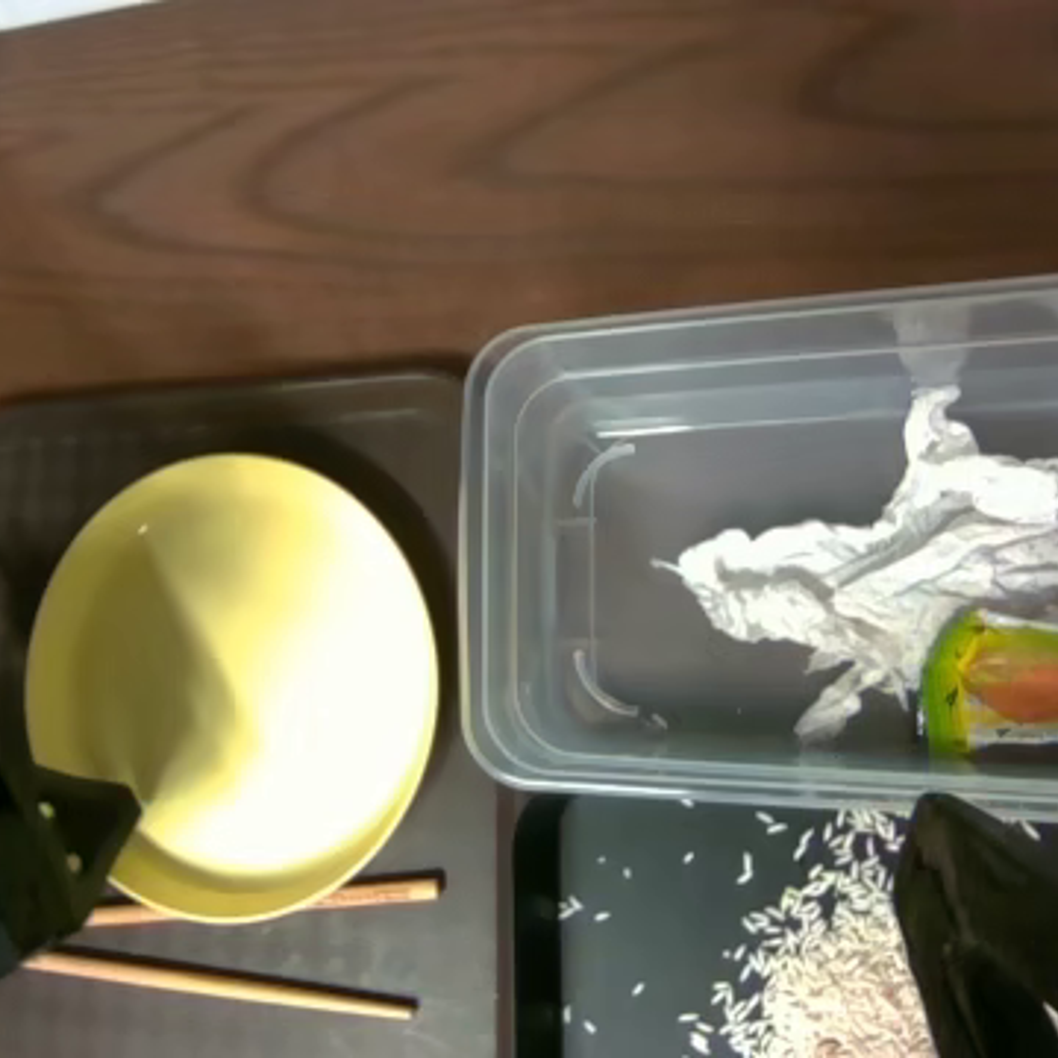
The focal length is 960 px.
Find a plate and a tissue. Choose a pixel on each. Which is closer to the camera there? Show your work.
Plate: pixel (230, 671), depth ~ 40.3 cm
Tissue: pixel (1027, 539), depth ~ 29.6 cm
Comparison: 29.6 < 40.3
Answer: tissue
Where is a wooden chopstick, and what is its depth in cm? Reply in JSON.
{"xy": [101, 968], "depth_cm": 40.0}
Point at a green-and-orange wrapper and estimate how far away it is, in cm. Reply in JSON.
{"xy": [1033, 680], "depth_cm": 28.7}
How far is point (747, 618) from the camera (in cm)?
33.1
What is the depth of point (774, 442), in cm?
34.8
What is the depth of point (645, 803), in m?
0.35
